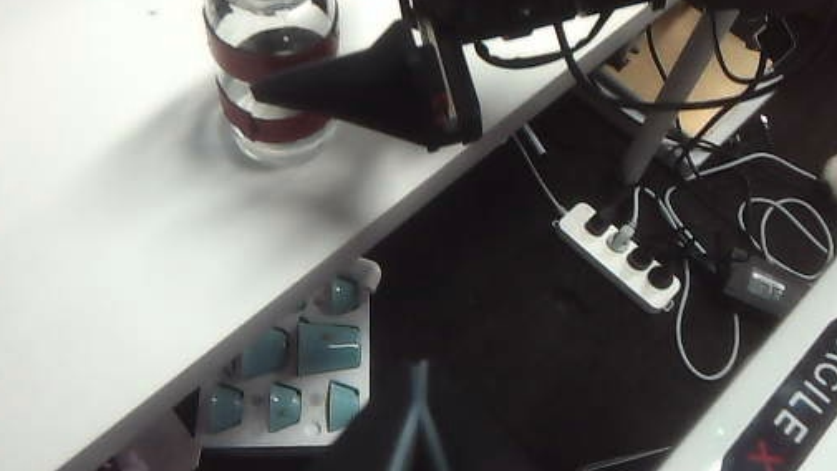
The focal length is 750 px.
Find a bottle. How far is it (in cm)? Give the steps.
Location: (267, 2)
Endpoints: (209, 42), (337, 42)
Size in the image = 337 - 209 = 128 px
Physical size: about 5.9 cm
Distance from the camera = focal length * physical size / size in the image = 750 * 5.9 / 128 = 34.6 cm
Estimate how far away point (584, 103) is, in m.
1.394
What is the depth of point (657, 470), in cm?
37.3
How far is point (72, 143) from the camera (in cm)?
43.0
